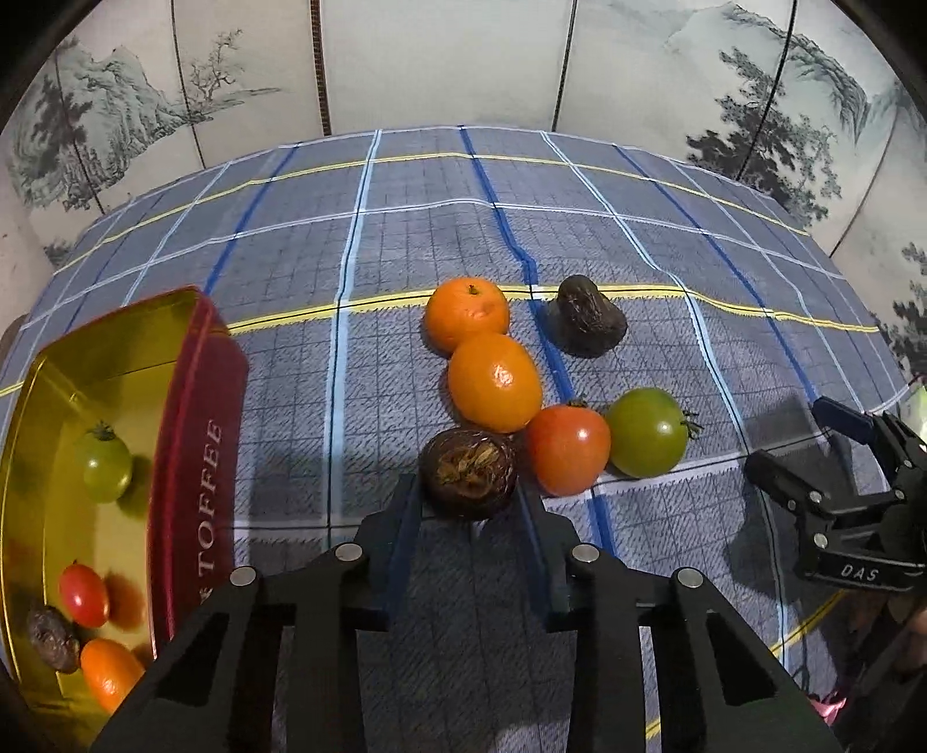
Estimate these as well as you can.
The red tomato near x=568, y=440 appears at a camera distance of 0.11 m.
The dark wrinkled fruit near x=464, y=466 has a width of 0.03 m.
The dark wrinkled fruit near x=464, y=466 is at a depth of 0.11 m.
